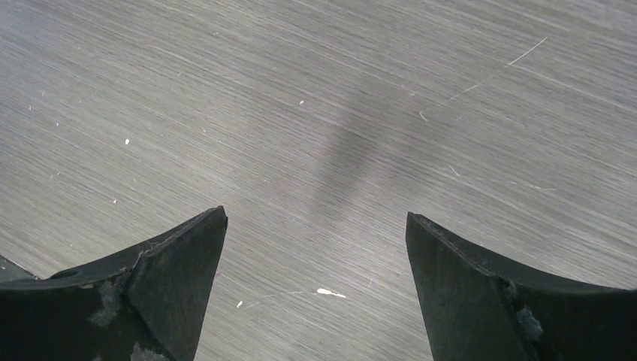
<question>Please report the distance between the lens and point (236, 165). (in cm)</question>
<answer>Approximately 28.5 centimeters.</answer>
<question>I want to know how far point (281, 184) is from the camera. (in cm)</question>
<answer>Approximately 28.0 centimeters.</answer>
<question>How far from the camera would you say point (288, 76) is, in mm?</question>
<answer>Approximately 264 millimeters.</answer>
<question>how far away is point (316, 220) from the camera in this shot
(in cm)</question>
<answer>Approximately 27.8 centimeters.</answer>
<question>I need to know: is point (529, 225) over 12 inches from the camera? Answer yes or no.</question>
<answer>No.</answer>
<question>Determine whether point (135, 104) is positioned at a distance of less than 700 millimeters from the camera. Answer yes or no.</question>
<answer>Yes.</answer>
